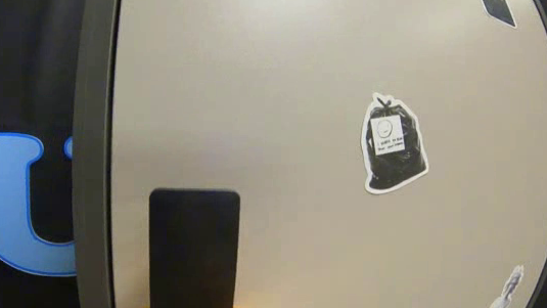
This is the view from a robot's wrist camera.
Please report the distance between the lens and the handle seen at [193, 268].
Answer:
I'd estimate 0.100m.
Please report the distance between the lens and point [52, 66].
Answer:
I'd estimate 0.487m.
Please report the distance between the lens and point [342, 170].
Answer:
I'd estimate 0.169m.
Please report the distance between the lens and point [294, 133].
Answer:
I'd estimate 0.161m.
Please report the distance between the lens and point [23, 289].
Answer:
I'd estimate 0.442m.
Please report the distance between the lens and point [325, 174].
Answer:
I'd estimate 0.166m.
